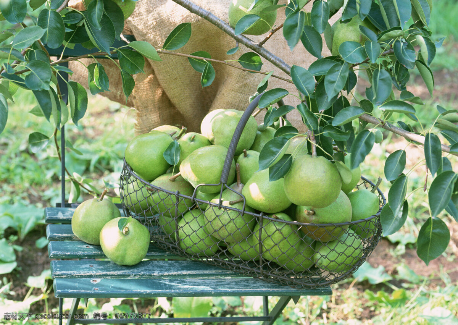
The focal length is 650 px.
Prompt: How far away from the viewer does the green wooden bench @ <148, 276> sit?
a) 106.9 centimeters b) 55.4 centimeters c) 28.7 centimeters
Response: a) 106.9 centimeters

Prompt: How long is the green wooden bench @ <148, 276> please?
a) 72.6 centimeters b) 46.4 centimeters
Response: b) 46.4 centimeters

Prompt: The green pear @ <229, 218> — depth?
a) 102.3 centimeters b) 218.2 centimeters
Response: a) 102.3 centimeters

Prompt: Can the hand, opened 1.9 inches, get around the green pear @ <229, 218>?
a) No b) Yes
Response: a) No

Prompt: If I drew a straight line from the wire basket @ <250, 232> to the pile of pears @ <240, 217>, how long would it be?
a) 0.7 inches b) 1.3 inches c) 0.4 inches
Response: b) 1.3 inches

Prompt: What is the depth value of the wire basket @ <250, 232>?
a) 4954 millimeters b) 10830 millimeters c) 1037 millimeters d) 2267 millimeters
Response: c) 1037 millimeters

